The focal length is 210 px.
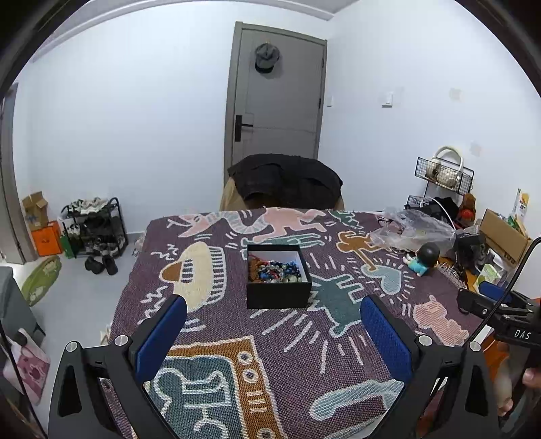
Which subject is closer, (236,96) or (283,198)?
(283,198)

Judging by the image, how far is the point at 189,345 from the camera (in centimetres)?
25.2

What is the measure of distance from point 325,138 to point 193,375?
1.93 metres

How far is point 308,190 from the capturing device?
2.717 feet

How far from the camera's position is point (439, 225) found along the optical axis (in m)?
0.47

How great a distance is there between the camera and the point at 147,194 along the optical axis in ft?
5.21

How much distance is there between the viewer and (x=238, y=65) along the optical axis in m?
1.27

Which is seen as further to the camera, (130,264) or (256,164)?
(130,264)

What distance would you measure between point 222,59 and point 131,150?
42.12 inches

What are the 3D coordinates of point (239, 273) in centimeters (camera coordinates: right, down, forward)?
(-6.7, 7.8, 41.4)

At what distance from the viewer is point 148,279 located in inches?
14.08

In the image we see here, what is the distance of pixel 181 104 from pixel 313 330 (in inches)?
69.85

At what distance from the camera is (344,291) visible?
38.2 cm

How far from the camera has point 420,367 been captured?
0.160ft

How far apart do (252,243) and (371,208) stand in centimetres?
106.8

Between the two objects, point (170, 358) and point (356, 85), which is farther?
point (356, 85)

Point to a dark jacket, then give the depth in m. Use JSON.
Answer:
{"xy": [287, 178], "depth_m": 0.838}

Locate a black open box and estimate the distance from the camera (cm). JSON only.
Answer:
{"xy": [278, 285], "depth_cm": 31.2}

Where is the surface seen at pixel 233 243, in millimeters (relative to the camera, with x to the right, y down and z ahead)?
(-97, 23, 510)
